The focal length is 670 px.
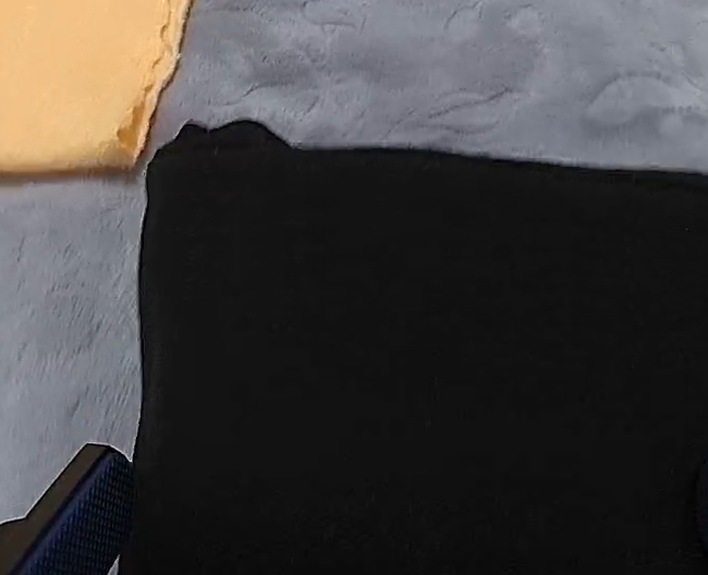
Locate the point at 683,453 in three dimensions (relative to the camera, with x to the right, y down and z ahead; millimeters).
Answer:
(56, 29, 103)

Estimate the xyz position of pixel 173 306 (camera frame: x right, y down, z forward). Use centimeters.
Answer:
(-3.2, 0.4, 11.8)

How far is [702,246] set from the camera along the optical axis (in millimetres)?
118

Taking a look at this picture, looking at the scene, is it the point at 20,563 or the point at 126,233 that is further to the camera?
the point at 126,233

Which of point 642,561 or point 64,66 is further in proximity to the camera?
point 64,66

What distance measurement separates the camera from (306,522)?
10.2 centimetres

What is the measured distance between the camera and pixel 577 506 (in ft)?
0.331

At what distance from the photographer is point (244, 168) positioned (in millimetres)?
128

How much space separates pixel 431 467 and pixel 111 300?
94mm

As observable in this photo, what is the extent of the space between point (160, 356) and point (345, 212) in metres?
0.042

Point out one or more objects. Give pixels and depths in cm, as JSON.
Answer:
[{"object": "black pants", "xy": [515, 440], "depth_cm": 10.6}]

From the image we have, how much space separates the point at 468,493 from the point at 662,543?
0.035 metres

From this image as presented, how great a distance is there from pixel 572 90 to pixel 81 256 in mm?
148

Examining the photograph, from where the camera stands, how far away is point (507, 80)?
191mm

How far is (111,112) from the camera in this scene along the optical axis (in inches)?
7.25

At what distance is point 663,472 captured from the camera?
0.102 metres

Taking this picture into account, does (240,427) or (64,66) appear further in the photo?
(64,66)

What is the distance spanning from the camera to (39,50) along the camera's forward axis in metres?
0.200
